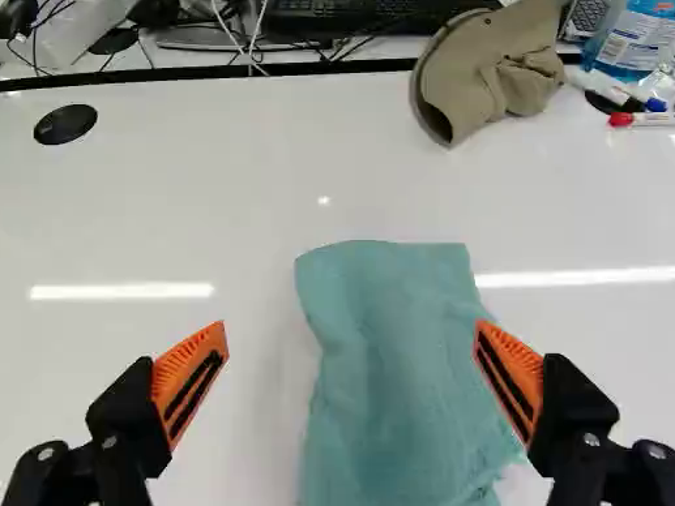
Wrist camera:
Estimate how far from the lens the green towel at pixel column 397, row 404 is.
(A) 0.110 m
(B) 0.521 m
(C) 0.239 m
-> C
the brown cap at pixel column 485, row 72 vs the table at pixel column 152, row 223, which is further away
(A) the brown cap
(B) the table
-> A
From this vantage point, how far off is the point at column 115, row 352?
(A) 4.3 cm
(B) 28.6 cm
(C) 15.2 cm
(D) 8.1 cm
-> B
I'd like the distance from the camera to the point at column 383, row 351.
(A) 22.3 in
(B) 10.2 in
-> B
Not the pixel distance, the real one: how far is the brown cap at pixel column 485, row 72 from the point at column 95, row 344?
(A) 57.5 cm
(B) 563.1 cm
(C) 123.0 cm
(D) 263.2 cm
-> A
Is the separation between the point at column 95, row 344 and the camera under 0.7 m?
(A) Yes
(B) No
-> A
